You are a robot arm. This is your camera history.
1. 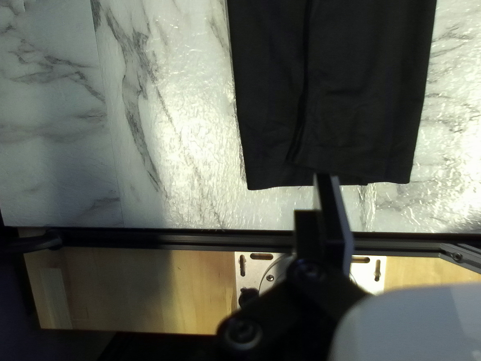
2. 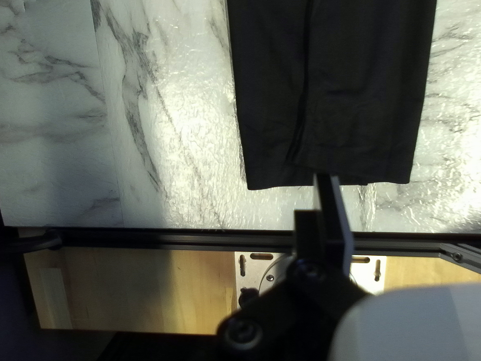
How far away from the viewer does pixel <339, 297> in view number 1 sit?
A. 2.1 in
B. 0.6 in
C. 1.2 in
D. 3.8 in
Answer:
D
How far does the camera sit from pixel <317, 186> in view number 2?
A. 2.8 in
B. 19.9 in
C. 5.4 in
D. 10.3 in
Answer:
C
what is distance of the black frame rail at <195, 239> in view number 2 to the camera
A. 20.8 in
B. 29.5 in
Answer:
A
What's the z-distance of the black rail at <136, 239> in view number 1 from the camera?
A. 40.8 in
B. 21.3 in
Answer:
B
